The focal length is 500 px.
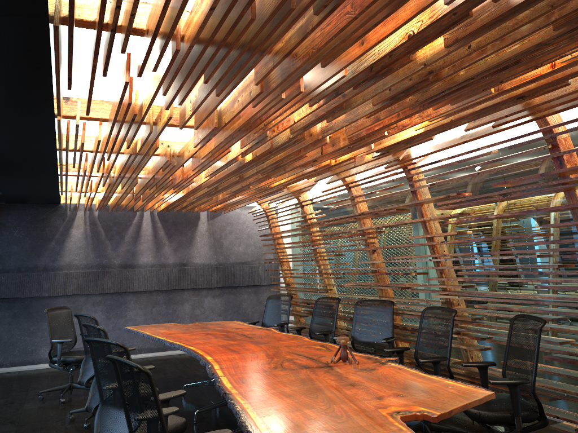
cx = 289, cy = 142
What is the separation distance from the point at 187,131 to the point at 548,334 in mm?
5016

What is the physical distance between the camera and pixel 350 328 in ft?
25.0

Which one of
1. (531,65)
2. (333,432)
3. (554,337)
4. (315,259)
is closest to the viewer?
(333,432)

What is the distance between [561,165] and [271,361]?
3.17 m

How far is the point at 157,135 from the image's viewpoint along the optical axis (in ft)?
15.0

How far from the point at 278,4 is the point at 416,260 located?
4.30 metres

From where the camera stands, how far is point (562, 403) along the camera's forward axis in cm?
519

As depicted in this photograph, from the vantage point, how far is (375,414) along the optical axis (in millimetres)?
2995

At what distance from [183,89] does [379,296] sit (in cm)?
453

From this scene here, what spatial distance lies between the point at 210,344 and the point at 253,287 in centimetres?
535

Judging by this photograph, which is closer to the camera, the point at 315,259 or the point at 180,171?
the point at 180,171

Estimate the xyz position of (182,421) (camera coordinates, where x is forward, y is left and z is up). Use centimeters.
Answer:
(380, 82, -215)

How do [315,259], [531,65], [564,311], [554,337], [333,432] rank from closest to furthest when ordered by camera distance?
[333,432]
[531,65]
[564,311]
[554,337]
[315,259]

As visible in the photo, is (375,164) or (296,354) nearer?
(296,354)

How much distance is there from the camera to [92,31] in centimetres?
391

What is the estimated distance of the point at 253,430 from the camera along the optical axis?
2.78 m

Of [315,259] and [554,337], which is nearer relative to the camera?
[554,337]

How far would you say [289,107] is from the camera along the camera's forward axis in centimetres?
389

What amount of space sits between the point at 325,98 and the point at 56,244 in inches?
320

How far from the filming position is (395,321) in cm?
686

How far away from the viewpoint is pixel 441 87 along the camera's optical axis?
3610mm

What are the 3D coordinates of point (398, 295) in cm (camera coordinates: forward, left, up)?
(785, -174, -243)

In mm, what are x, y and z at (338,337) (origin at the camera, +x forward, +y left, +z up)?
(4635, -462, -1829)
